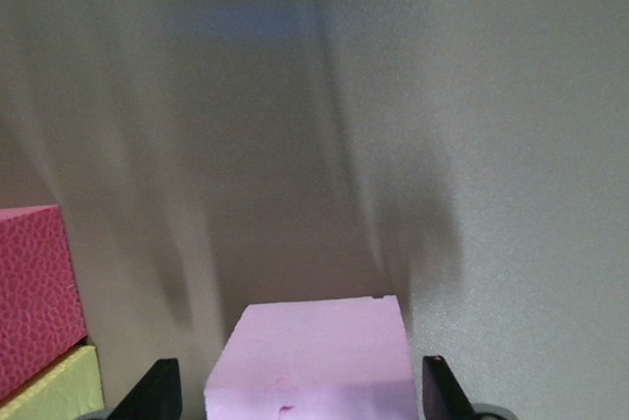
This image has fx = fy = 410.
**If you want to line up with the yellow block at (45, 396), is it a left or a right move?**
Left.

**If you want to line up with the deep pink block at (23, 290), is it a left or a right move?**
Left.

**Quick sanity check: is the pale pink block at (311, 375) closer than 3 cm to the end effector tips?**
Nope.

